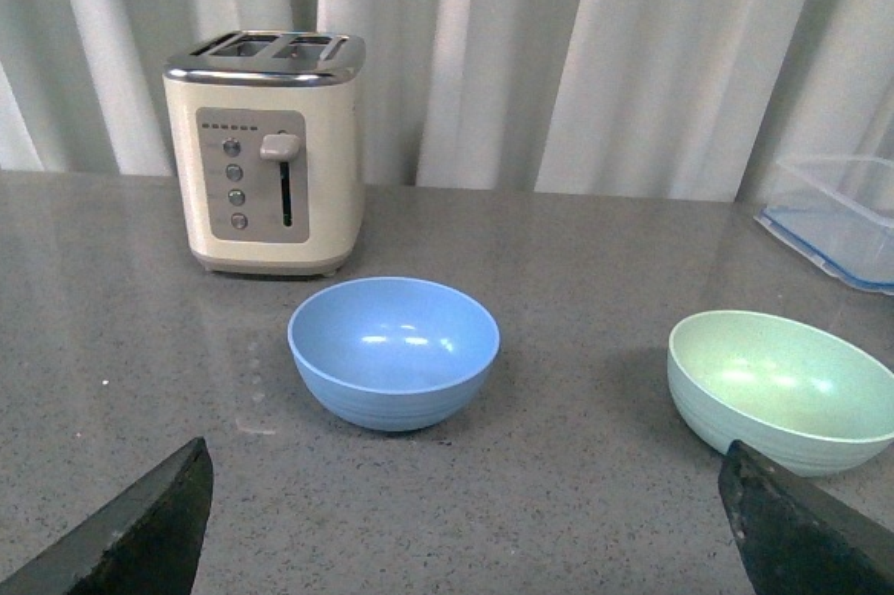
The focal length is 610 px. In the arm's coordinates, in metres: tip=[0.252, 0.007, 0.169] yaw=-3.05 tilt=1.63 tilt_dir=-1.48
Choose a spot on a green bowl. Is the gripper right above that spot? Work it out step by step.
Green bowl: at (778, 389)
Where the gripper would land: below the picture
Offset right in the picture ≈ 0.252 m
Offset up in the picture ≈ 0.269 m
Picture right, in the arm's axes = (cos(yaw), sin(yaw)) = (cos(-3.05), sin(-3.05)) = (-0.996, -0.091)
Picture up, in the arm's axes = (-sin(yaw), cos(yaw)) = (0.091, -0.996)
Move = offset right × picture right + offset up × picture up = 0.252 × (-0.996, -0.091) + 0.269 × (0.091, -0.996) = (-0.227, -0.291) m
New position = tip + move = (0.252, 0.007) + (-0.227, -0.291) = (0.025, -0.284) m
Length of the move = √((-0.227)² + (-0.291)²) = 0.369 m
Lined up (within 0.02 m)? 0.369 ≥ 0.02, so no
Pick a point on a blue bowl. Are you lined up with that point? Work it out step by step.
Blue bowl: at (394, 352)
Where the gripper would land: below the picture
Offset right in the picture ≈ -0.010 m
Offset up in the picture ≈ 0.308 m
Picture right, in the arm's axes = (cos(yaw), sin(yaw)) = (cos(-3.05), sin(-3.05)) = (-0.996, -0.091)
Picture up, in the arm's axes = (-sin(yaw), cos(yaw)) = (0.091, -0.996)
Move = offset right × picture right + offset up × picture up = -0.010 × (-0.996, -0.091) + 0.308 × (0.091, -0.996) = (0.038, -0.306) m
New position = tip + move = (0.252, 0.007) + (0.038, -0.306) = (0.290, -0.299) m
Length of the move = √(0.038² + (-0.306)²) = 0.308 m
Lined up (within 0.02 m)? 0.308 ≥ 0.02, so no
